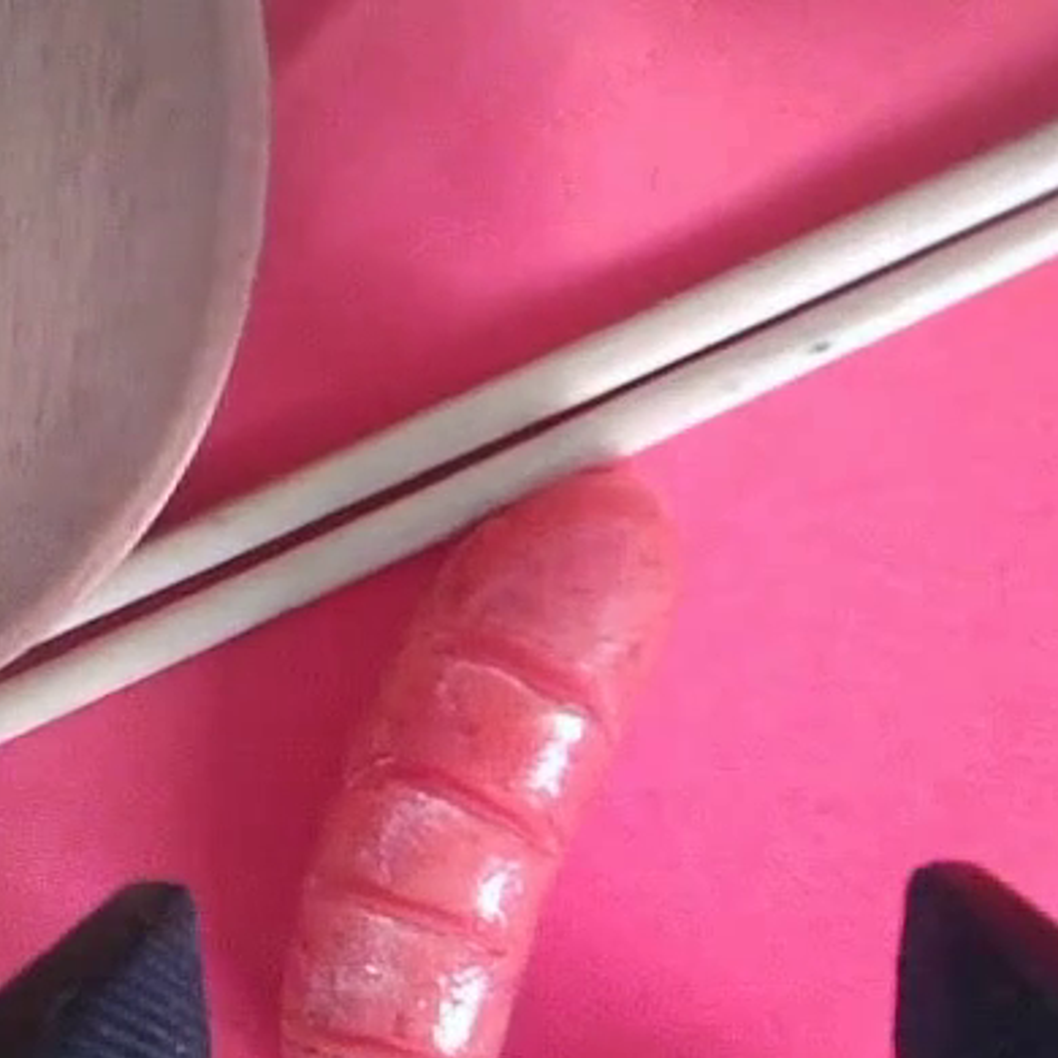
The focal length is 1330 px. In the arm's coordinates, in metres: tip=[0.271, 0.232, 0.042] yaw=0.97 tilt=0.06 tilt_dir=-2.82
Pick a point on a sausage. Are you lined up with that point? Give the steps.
Sausage: pixel (457, 815)
Spot straight below the gripper: (556, 807)
Gap right in the picture ≈ -0.011 m
Gap up in the picture ≈ 0.000 m
Picture right, in the arm's axes = (cos(yaw), sin(yaw)) = (cos(0.97), sin(0.97)) = (0.565, 0.825)
Picture up, in the arm's axes = (-sin(yaw), cos(yaw)) = (-0.825, 0.565)
Move = gap right × picture right + gap up × picture up = -0.011 × (0.565, 0.825) + 0.000 × (-0.825, 0.565) = (-0.006, -0.009) m
Goal = tip + move = (0.271, 0.232) + (-0.006, -0.009) = (0.265, 0.223) m
Length of the move = √((-0.006)² + (-0.009)²) = 0.011 m
Lined up (within 0.02 m)? 0.011 < 0.02, so yes
